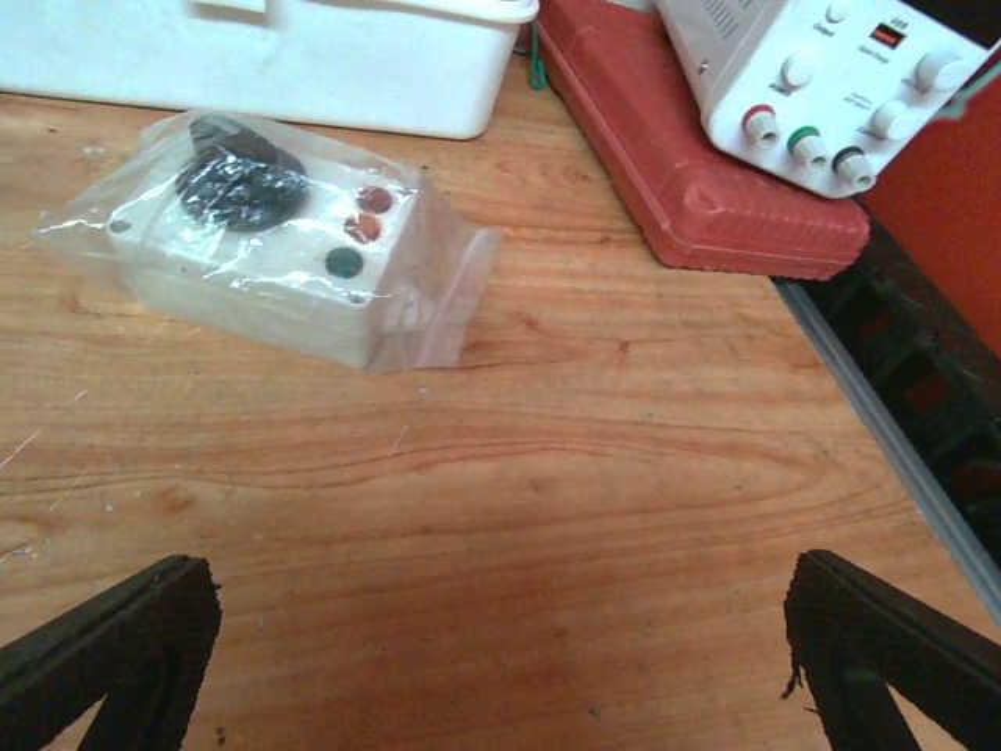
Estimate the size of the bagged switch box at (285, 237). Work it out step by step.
Actual size: about 12.5 cm
Opposite edges: (98, 181), (480, 296)
Size in pixels = sqrt((480 - 98)^2 + (296 - 181)^2) = 399 px
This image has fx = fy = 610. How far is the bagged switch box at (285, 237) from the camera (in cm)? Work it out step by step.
Depth = focal length * actual size / size in pixels = 610 * 12.5 / 399 = 19.1 cm
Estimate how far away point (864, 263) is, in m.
0.318
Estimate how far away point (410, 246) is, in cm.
19.8
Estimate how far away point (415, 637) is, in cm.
16.0
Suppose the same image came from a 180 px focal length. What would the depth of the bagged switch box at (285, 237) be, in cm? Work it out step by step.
Depth = focal length * actual size / size in pixels = 180 * 12.5 / 399 = 5.6 cm
